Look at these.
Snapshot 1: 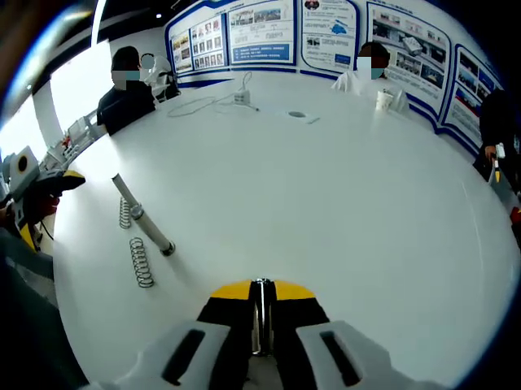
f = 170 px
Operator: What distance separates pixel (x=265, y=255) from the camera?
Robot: Approximately 0.141 metres
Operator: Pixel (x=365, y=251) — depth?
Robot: Approximately 0.136 metres
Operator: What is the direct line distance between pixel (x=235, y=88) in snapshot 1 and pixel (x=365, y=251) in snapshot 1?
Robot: Approximately 0.775 metres
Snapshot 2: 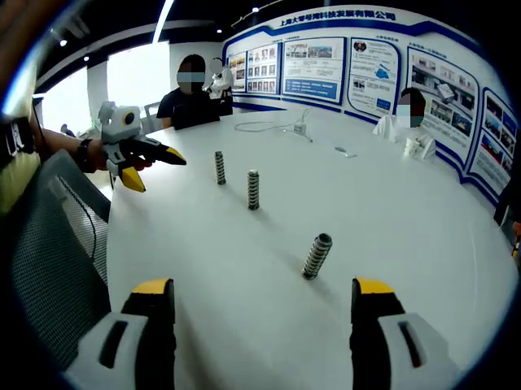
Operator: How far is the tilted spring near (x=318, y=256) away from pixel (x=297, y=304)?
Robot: Approximately 0.051 metres
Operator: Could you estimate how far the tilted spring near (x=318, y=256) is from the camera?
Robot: Approximately 0.136 metres
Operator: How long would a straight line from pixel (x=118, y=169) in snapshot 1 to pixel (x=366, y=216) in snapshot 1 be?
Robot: Approximately 0.421 metres
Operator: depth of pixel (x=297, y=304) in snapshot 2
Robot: Approximately 0.136 metres
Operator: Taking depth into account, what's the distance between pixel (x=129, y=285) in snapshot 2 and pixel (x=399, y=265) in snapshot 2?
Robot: Approximately 0.328 metres
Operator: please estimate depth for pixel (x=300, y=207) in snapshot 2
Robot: Approximately 0.249 metres
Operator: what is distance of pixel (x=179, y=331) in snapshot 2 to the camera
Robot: Approximately 0.105 metres
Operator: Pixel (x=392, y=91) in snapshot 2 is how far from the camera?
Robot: Approximately 1.229 metres
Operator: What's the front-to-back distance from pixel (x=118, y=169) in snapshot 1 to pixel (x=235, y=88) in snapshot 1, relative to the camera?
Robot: Approximately 0.388 metres
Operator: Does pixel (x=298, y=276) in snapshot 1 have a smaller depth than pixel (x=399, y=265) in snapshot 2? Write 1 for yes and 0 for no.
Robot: 1
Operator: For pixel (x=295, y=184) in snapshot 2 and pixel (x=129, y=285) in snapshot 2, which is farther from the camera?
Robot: Pixel (x=295, y=184) in snapshot 2
